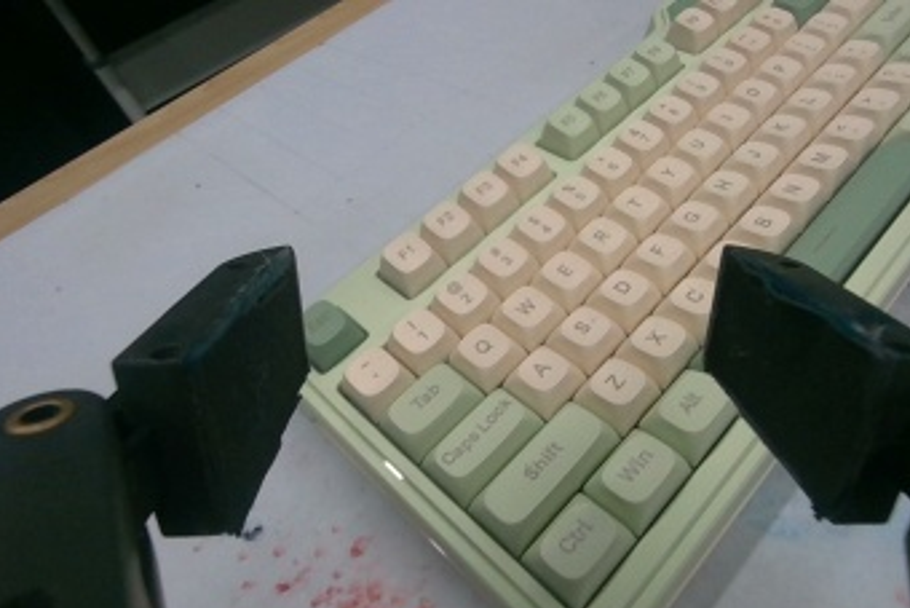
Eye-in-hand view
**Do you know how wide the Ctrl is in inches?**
approximately 0.8 inches

